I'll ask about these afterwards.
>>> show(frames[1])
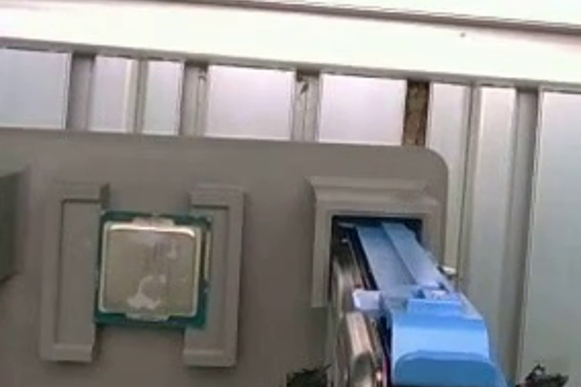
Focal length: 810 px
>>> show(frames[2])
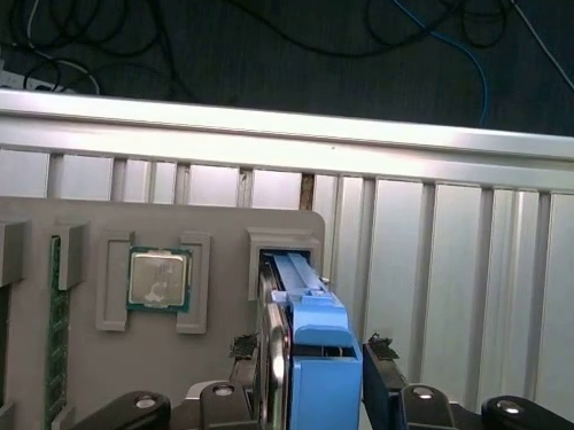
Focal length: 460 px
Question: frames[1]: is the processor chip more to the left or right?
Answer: left

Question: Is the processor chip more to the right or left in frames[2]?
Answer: left

